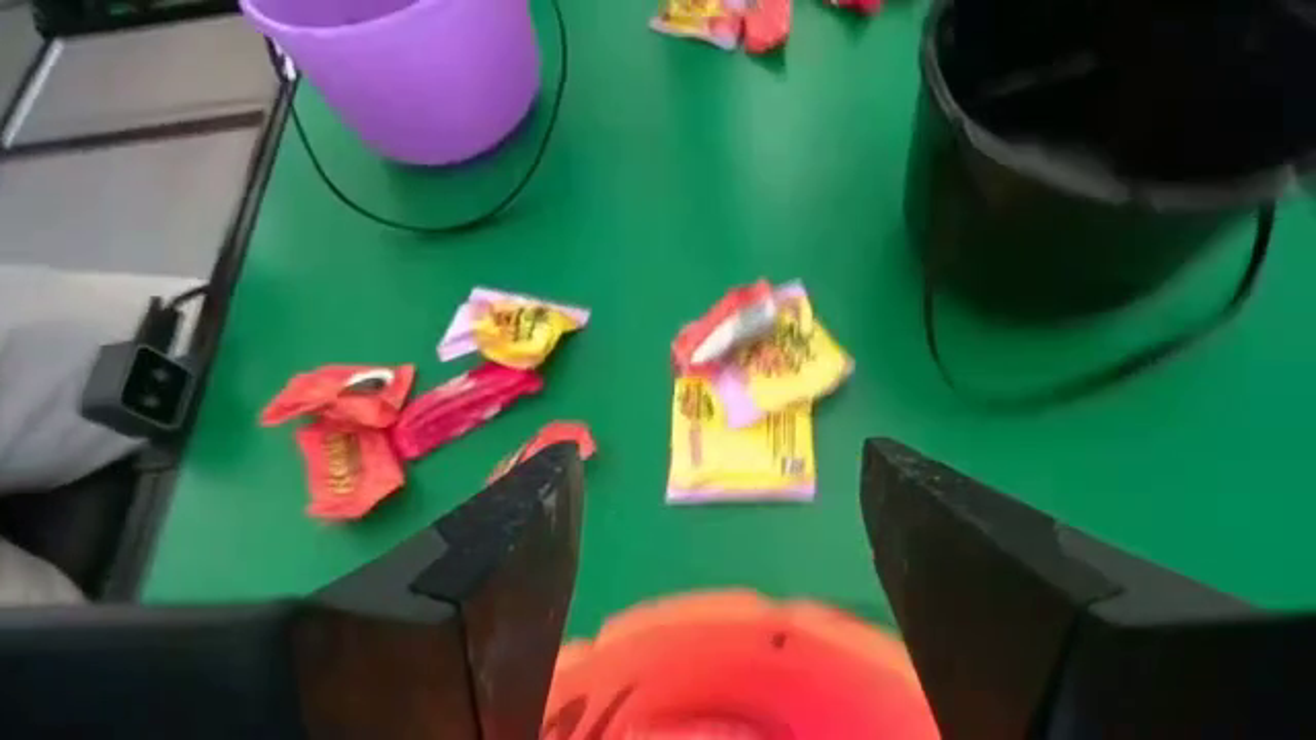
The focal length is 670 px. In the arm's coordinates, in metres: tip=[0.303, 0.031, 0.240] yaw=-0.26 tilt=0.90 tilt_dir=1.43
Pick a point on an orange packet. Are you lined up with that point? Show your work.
Orange packet: pixel (354, 469)
Spot straight below the gripper: (741, 613)
Error right in the image ≈ -0.213 m
Error up in the image ≈ 0.100 m
Image right, in the arm's axes = (cos(yaw), sin(yaw)) = (cos(-0.26), sin(-0.26)) = (0.966, -0.257)
Image up, in the arm's axes = (-sin(yaw), cos(yaw)) = (0.257, 0.966)
Move = error right · image right + error up · image up = -0.213 · (0.966, -0.257) + 0.100 · (0.257, 0.966) = (-0.180, 0.151) m
Target = tip + move = (0.303, 0.031) + (-0.180, 0.151) = (0.123, 0.182) m
Length of the move = √((-0.180)² + 0.151²) = 0.235 m
Lined up (within 0.02 m)? 0.235 ≥ 0.02, so no
